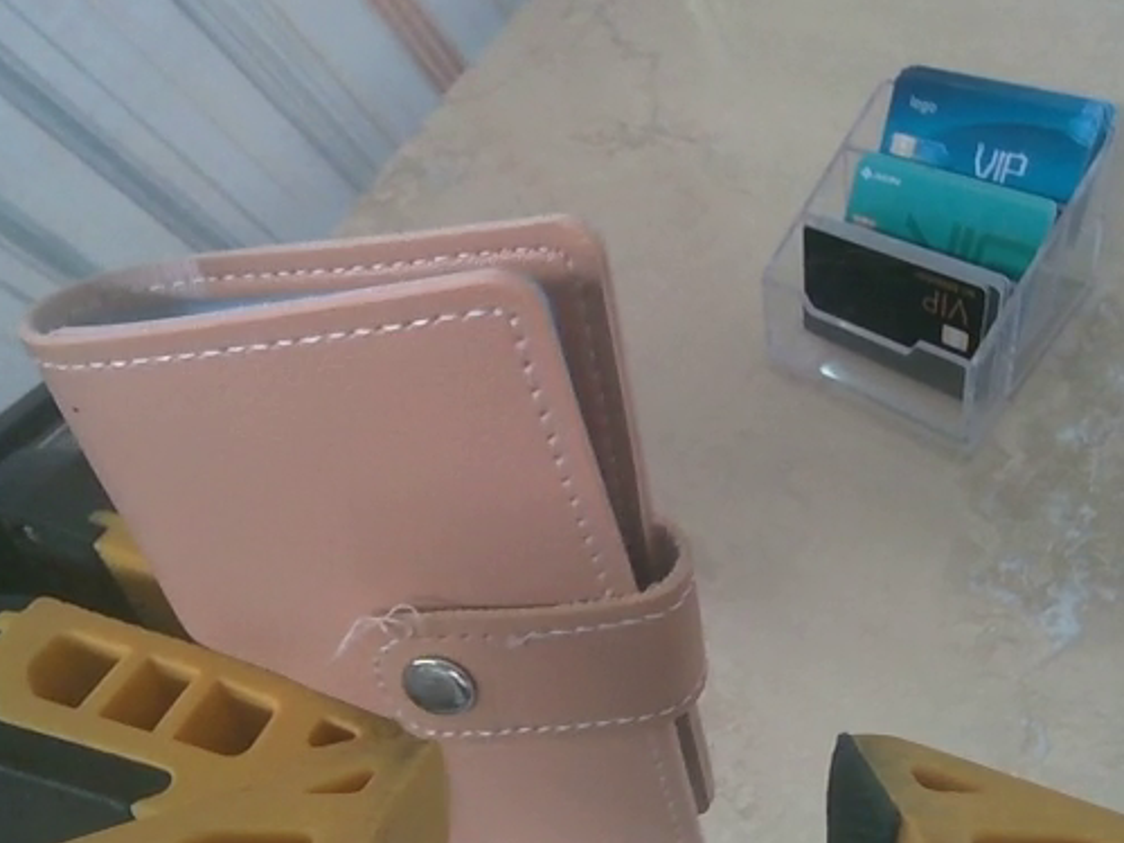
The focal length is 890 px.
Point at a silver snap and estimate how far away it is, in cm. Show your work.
Location: (440, 684)
Opposite edges: (402, 679), (477, 694)
Size in the image = √((477 - 402)² + (694 - 679)²) = 76 px
Physical size ≈ 1.0 cm
Distance from the camera = focal length · physical size / size in the image = 890 · 1.0 / 76 = 11.7 cm
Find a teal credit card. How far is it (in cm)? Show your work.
Location: (989, 226)
Opposite edges: (936, 252), (961, 177)
Size in the image = √((961 - 936)² + (252 - 177)²) = 79 px
Physical size ≈ 2.9 cm
Distance from the camera = focal length · physical size / size in the image = 890 · 2.9 / 79 = 32.7 cm
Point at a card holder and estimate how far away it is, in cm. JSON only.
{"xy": [368, 463], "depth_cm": 9.9}
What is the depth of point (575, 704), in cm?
11.7
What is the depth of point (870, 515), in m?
0.359
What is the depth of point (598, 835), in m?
0.135
